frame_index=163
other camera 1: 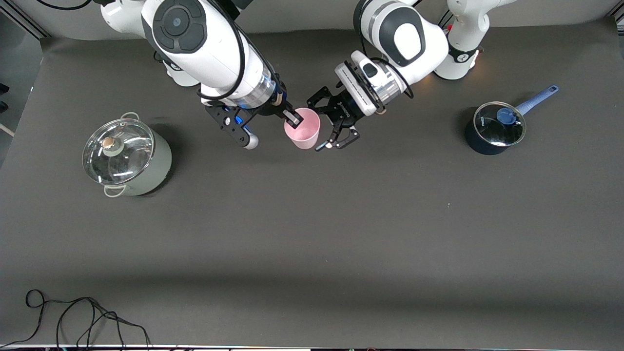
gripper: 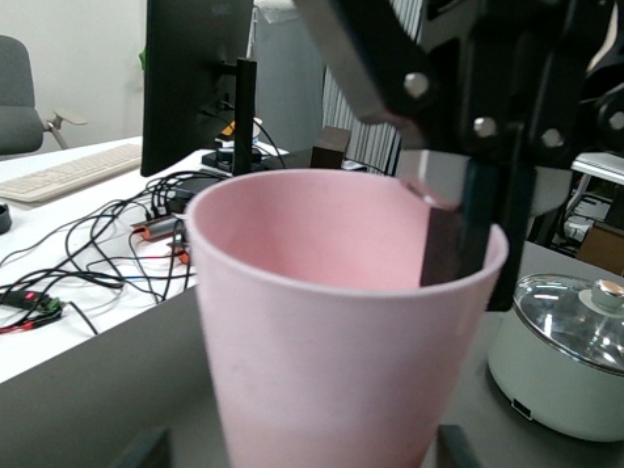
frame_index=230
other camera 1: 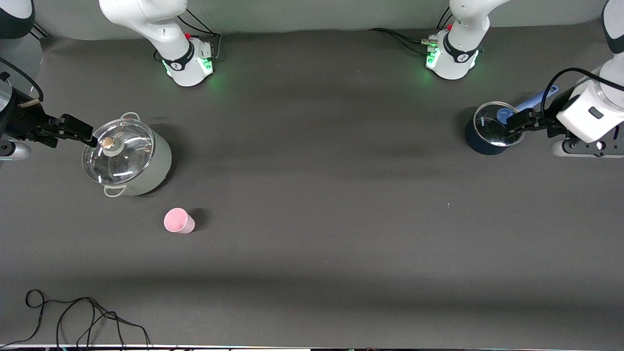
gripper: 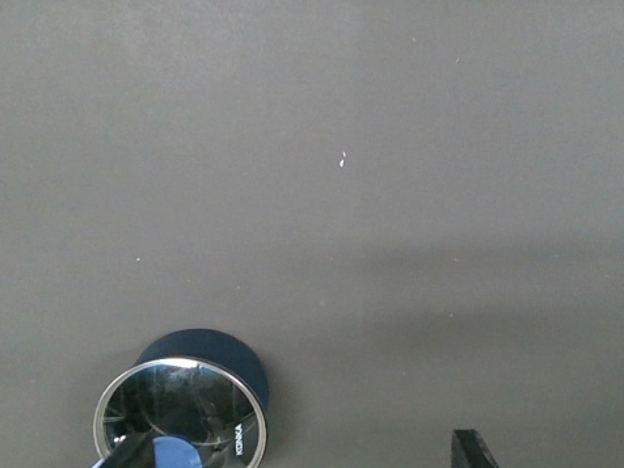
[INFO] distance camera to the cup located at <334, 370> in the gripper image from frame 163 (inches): 4
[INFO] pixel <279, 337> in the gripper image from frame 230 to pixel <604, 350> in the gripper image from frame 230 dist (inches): 15
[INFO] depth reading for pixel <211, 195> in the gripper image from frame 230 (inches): 21
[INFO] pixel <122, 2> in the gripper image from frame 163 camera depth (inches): 97
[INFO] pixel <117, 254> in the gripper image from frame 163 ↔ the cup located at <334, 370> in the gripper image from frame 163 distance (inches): 36
